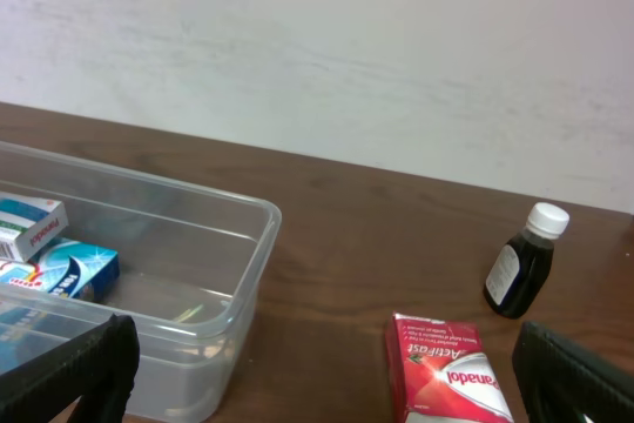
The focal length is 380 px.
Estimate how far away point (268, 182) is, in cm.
51.3
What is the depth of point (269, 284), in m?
0.350
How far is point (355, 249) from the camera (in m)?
0.419
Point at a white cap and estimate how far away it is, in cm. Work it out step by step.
Location: (548, 217)
Endpoints: (540, 235), (555, 205)
Size in pixels = √((555 - 540)² + (235 - 205)²) = 34 px
True size ≈ 2.9 cm
Distance from the camera = focal length · true size / size in pixels = 380 · 2.9 / 34 = 32.4 cm
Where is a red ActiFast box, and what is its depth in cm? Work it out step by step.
Location: (444, 385)
Endpoints: (390, 368), (491, 368)
Size in pixels = 491 - 390 = 101 px
True size ≈ 6.9 cm
Distance from the camera = focal length · true size / size in pixels = 380 · 6.9 / 101 = 26.0 cm
